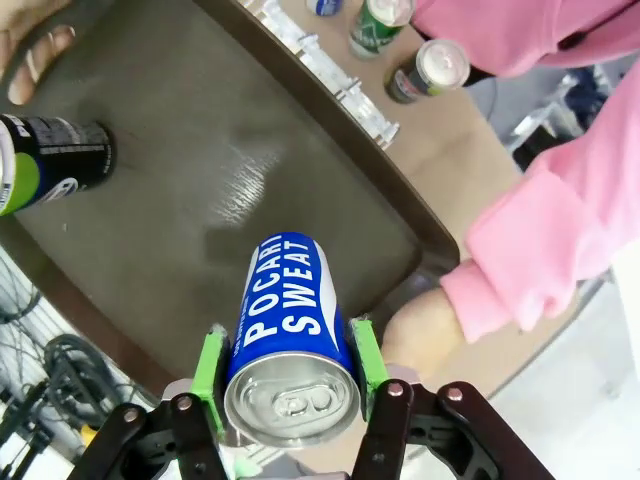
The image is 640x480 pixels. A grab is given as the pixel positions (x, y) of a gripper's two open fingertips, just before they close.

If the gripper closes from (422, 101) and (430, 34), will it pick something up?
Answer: Yes

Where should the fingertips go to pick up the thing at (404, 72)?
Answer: [[415, 39], [451, 99]]

